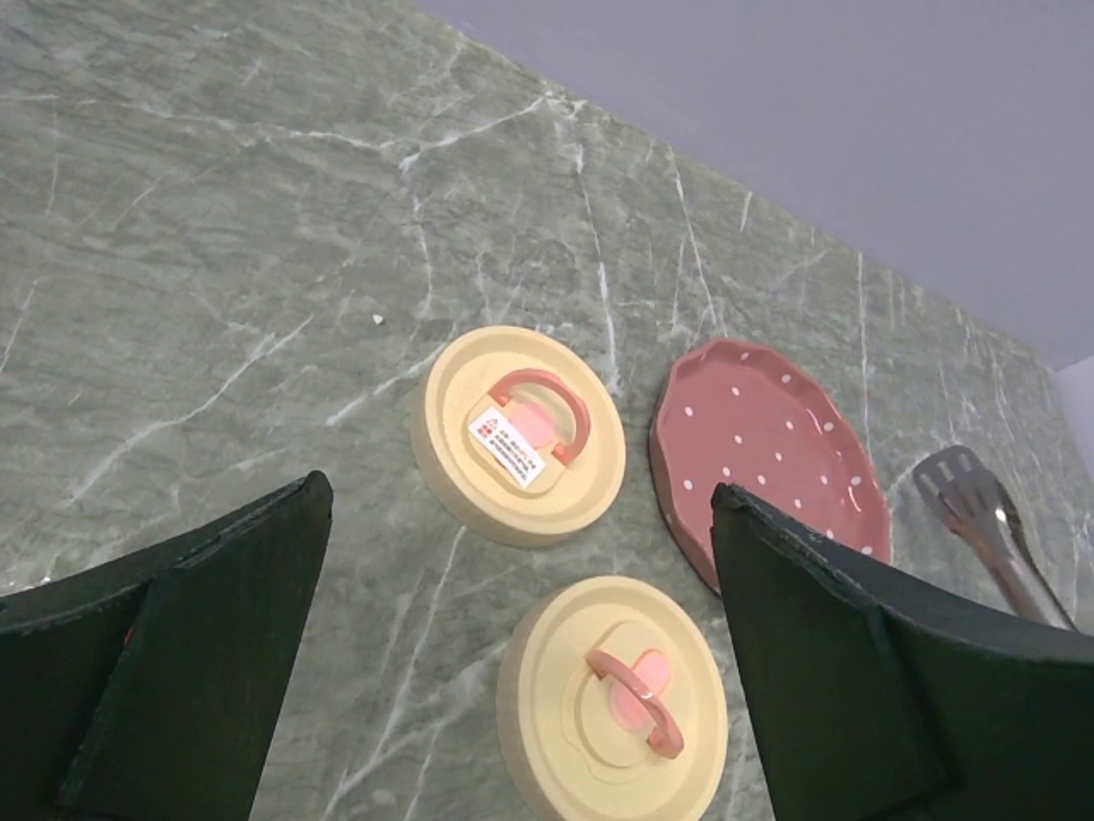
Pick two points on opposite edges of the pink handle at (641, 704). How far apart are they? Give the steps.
Actual size ≈ 5.2 cm
Edge pixels: (600, 650), (678, 753)
Size in pixels = sqrt((678 - 600)^2 + (753 - 650)^2) = 129 px
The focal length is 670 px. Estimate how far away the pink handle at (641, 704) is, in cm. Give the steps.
Distance = focal length * actual size / size in pixels = 670 * 5.2 / 129 = 27.0 cm
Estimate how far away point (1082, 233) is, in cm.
64.4
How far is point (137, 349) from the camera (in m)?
0.276
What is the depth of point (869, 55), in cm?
50.0
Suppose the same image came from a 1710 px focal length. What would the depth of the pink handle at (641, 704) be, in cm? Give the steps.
Distance = focal length * actual size / size in pixels = 1710 * 5.2 / 129 = 68.9 cm
